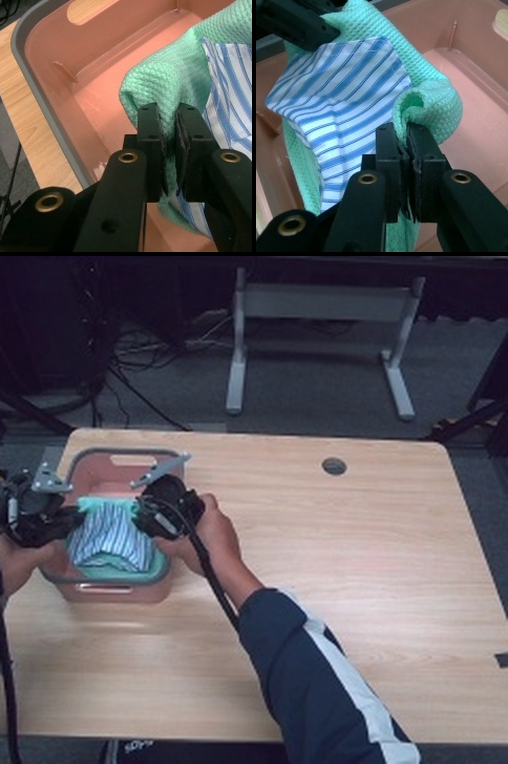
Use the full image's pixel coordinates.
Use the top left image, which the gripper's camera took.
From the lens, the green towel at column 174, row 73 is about 9.5 cm away.
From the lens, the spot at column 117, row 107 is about 24.9 cm away.
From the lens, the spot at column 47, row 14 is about 21.6 cm away.
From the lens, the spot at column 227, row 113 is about 11.9 cm away.
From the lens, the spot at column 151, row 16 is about 27.0 cm away.
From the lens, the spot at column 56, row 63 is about 24.5 cm away.
